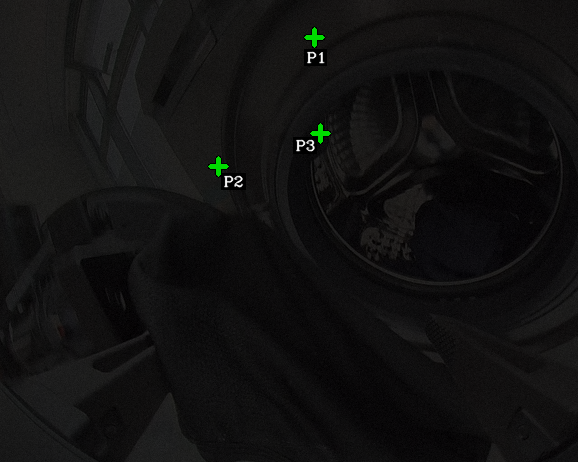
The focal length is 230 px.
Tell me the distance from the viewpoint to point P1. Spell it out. fourteen centimetres
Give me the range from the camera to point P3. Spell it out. twenty-four centimetres
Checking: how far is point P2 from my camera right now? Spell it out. twenty-nine centimetres
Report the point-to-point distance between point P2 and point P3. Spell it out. fourteen centimetres
